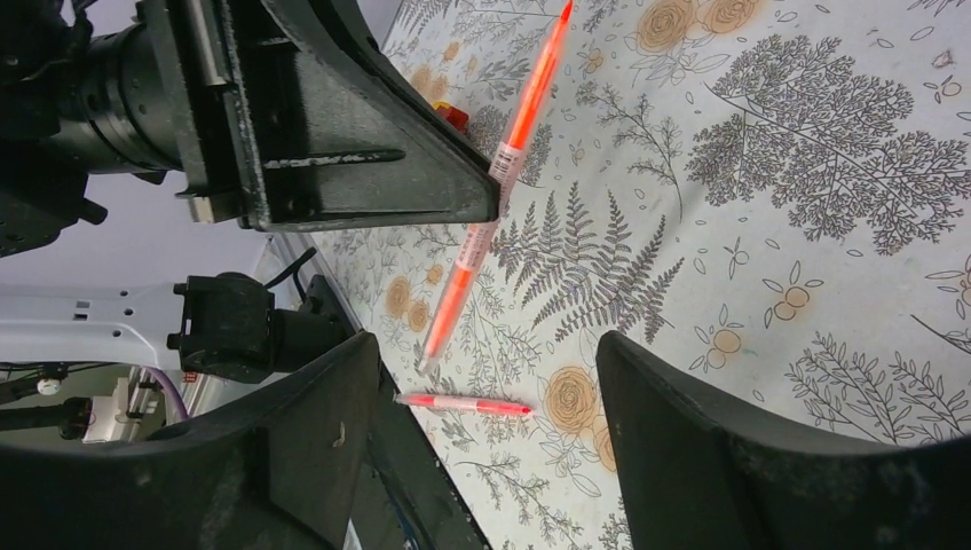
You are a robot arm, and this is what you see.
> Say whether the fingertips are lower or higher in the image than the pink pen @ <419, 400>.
Higher.
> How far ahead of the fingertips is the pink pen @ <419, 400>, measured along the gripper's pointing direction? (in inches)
3.9 inches.
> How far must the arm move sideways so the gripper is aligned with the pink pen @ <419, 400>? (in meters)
Left 0.056 meters.
